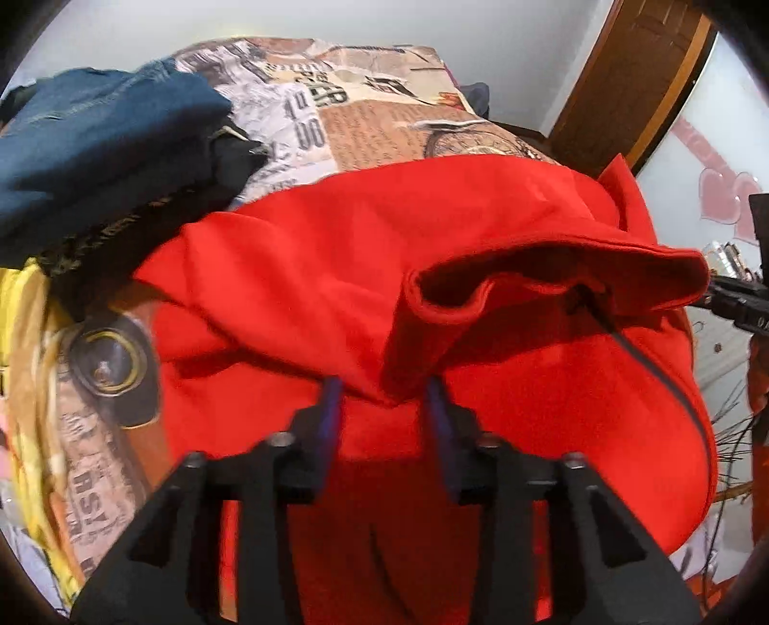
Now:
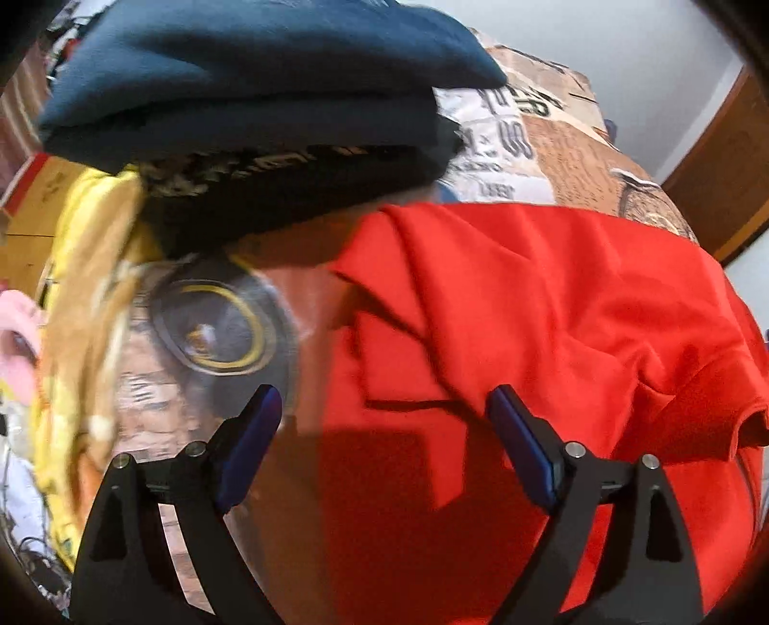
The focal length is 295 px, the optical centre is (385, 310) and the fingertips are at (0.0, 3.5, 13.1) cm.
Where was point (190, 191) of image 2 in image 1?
[70, 266]
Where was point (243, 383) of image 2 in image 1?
[131, 396]
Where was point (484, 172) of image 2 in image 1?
[273, 176]
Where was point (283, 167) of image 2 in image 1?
[121, 230]
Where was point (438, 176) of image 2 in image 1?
[237, 194]
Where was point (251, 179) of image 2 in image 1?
[104, 246]
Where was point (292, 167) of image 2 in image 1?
[127, 228]
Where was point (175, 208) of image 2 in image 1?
[68, 282]
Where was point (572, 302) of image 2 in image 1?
[331, 253]
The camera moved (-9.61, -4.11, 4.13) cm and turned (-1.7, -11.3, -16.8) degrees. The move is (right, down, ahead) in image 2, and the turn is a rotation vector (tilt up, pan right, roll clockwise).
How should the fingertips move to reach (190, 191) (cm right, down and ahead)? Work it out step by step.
In image 1: (70, 266)
Lens distortion: too large to triangulate
Depth ~ 15.5 cm
Right of the camera ~ -13.1 cm
Down from the camera ~ -8.0 cm
Offset = (right, down, depth) - fingertips = (-13.1, -8.0, 15.5) - (0.0, 3.5, 13.1) = (-13.1, -11.5, 2.4) cm
Would the fingertips close on that exact spot? no
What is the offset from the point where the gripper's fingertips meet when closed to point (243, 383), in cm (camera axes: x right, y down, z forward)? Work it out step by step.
In image 1: (131, 396)
Lens distortion: too large to triangulate
Depth ~ 17.4 cm
Right of the camera ~ -9.3 cm
Down from the camera ~ 4.8 cm
Offset = (right, down, depth) - fingertips = (-9.3, 4.8, 17.4) - (0.0, 3.5, 13.1) = (-9.3, 1.3, 4.3) cm
Would the fingertips close on that exact spot? no
